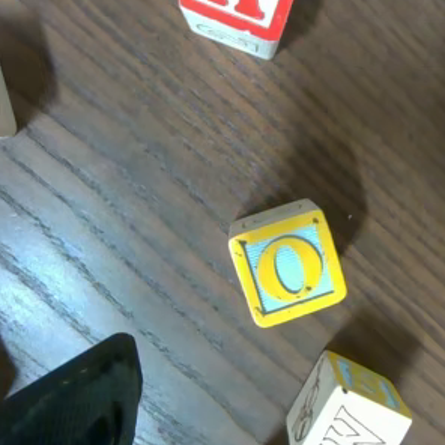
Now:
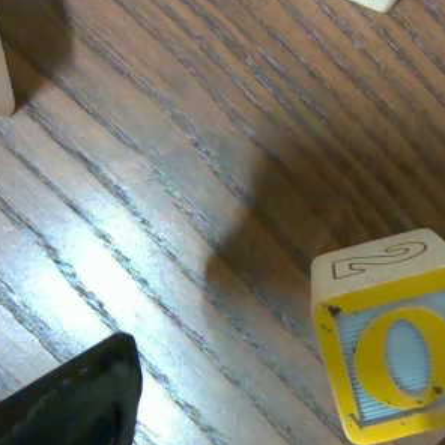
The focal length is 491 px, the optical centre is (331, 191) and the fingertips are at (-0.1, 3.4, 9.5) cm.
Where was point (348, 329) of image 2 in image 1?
[251, 253]
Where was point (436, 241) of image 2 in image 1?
[308, 203]
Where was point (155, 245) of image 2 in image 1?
[121, 221]
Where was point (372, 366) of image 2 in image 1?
[267, 275]
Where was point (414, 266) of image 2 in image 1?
[290, 215]
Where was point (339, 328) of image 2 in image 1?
[246, 252]
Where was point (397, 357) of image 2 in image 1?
[282, 269]
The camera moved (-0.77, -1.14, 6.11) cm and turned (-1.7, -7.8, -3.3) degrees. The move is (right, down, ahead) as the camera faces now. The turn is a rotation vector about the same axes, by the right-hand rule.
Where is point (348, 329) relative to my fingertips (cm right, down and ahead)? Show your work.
Match in image 1: (251, 253)
Lens distortion: small
Without the rotation = (251, 253) rotated by (1.7, 7.8, 3.3) degrees = (316, 235)
Parallax in y = 235 - 329 = -94 px
Pixels from centre = 235 - 191 = 44 px
Depth = (focal length × move down - pixels from centre × move ahead) / parallax = (491 × (-1.14) - 44 × 6.11) / (-94) = (-559.74 - 268.84) / (-94) = -828.58 / (-94) = 8.8 cm
Right of the camera = (x - centre x) × depth / focal length = (348 - 331) × 8.8 / 491 = 0.3 cm
Down from the camera = (y - centre y) × depth / focal length = (329 - 191) × 8.8 / 491 = 2.5 cm
Offset = (right, down, depth) - fingertips = (0.3, 2.5, 8.8) - (-0.1, 3.4, 9.5) = (0.4, -0.9, -0.7) cm
Between the fingers? maybe
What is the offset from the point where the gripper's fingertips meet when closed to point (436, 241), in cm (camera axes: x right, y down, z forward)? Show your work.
Match in image 1: (308, 203)
Lens distortion: small
Without the rotation = (308, 203) rotated by (1.7, 7.8, 3.3) degrees = (375, 189)
Parallax in x = 375 - 436 = -61 px
Pixels from centre = 375 - 331 = 44 px
Depth = (focal length × move right - pixels from centre × move ahead) / parallax = (491 × (-0.77) - 44 × 6.11) / (-61) = (-378.07 - 268.84) / (-61) = -646.91 / (-61) = 10.6 cm
Right of the camera = (x - centre x) × depth / focal length = (436 - 331) × 10.6 / 491 = 2.3 cm
Down from the camera = (y - centre y) × depth / focal length = (241 - 191) × 10.6 / 491 = 1.1 cm
Offset = (right, down, depth) - fingertips = (2.3, 1.1, 10.6) - (-0.1, 3.4, 9.5) = (2.4, -2.3, 1.1) cm
Between the fingers? no
